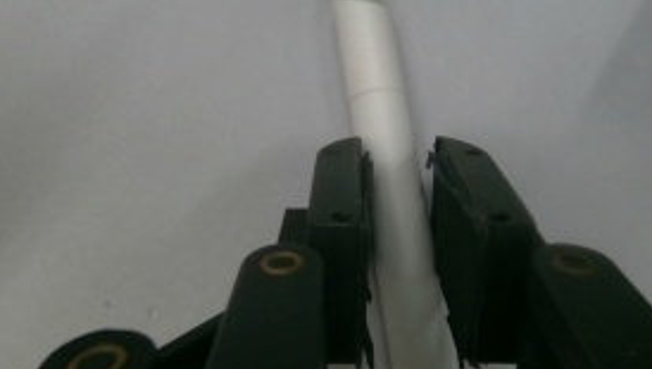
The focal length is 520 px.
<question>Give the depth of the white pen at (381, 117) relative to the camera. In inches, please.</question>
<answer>I'd estimate 3.8 inches.</answer>
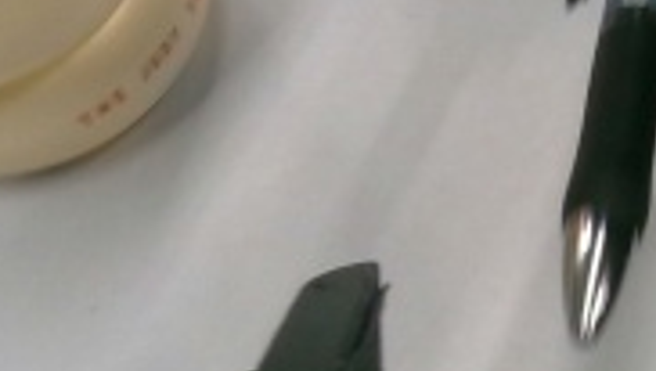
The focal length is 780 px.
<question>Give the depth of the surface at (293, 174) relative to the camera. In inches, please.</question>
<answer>I'd estimate 7.9 inches.</answer>
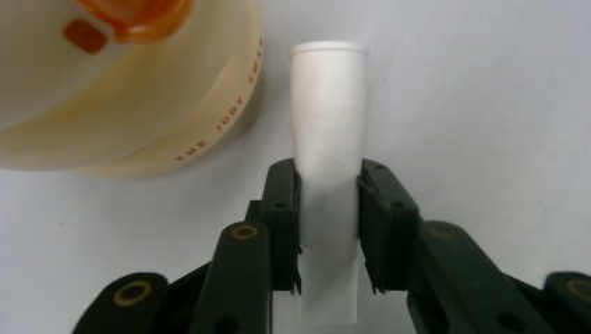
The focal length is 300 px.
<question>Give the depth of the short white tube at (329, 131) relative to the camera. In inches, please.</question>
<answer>I'd estimate 3.2 inches.</answer>
